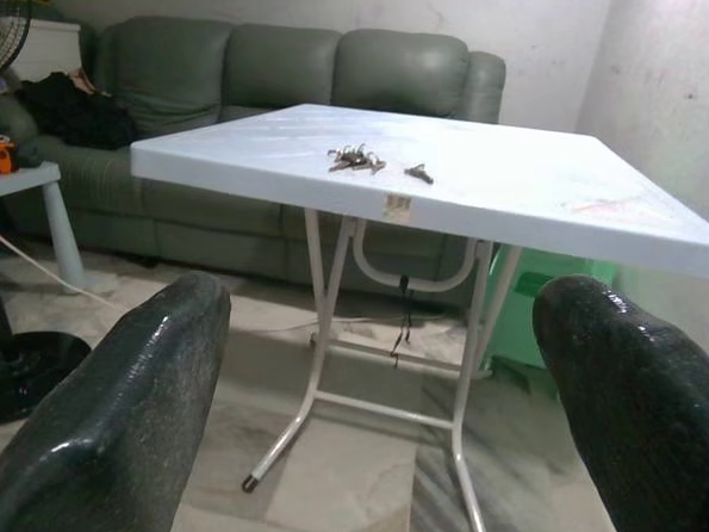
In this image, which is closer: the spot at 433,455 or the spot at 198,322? the spot at 198,322
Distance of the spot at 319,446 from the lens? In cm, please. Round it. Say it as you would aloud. one hundred eleven centimetres
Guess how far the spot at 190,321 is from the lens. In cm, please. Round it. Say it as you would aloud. eight centimetres
